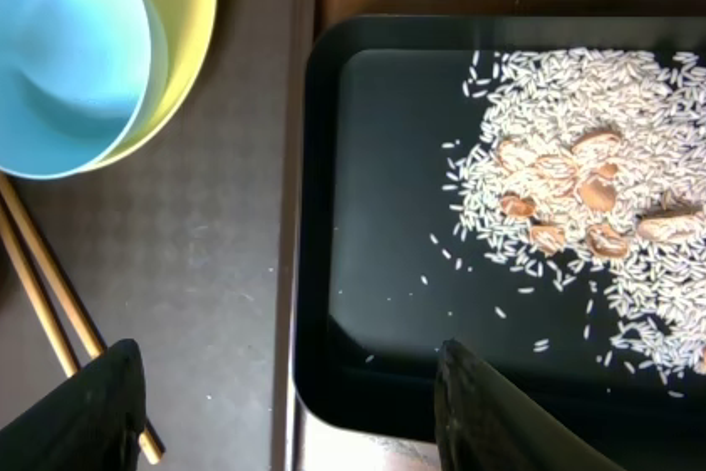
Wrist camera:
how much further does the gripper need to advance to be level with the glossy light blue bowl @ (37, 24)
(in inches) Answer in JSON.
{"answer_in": 9.3}
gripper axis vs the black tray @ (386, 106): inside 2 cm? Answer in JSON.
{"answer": false}
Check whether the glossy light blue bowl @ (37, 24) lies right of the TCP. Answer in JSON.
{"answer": false}
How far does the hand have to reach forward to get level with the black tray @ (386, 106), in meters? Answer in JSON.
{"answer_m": 0.187}
